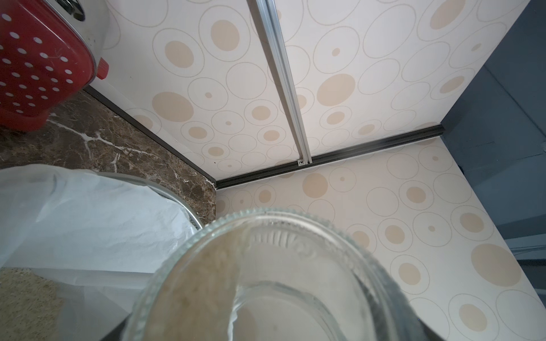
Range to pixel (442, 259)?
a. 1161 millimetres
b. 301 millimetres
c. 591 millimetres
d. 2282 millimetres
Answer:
c.
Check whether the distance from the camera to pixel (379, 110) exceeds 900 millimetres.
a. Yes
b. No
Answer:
b.
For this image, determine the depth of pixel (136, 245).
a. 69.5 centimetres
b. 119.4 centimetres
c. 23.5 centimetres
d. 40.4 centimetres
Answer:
c.
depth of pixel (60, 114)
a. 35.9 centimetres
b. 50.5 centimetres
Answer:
a.
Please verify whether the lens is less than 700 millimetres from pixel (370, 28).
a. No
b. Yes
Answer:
b.
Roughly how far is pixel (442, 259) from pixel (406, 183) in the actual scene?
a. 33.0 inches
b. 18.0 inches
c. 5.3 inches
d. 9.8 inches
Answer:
d.
